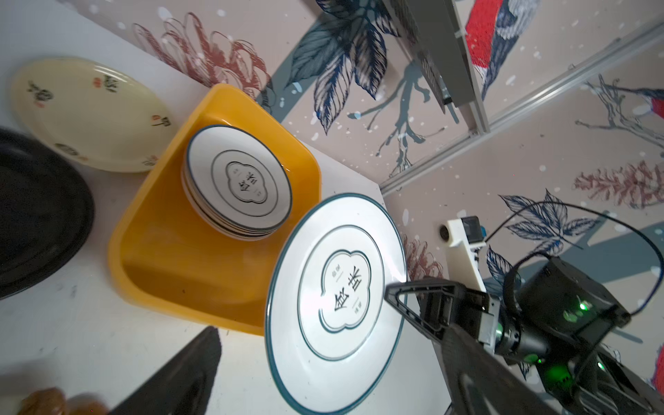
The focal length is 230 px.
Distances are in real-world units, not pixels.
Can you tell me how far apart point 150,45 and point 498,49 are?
0.750m

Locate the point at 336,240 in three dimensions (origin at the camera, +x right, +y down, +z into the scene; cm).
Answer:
(0.5, 3.4, 22.2)

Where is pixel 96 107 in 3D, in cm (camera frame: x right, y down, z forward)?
(-29.5, -11.2, 29.3)

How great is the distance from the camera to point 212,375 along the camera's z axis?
90 millimetres

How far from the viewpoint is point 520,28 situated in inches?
21.48

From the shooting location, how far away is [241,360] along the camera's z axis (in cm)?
30.1

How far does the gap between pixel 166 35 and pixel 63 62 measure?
161 mm

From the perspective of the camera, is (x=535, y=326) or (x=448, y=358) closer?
(x=448, y=358)

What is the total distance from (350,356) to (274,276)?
0.123 metres

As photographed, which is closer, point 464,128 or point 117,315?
point 117,315

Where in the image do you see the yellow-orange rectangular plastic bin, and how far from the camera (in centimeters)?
[187, 265], 29.5 centimeters

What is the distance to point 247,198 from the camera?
365 mm

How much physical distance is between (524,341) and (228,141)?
0.470 meters

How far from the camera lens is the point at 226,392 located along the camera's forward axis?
0.273m

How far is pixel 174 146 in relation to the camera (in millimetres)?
273

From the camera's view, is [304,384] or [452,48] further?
[452,48]

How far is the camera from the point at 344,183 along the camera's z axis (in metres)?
0.749

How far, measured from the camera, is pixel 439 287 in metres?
0.268
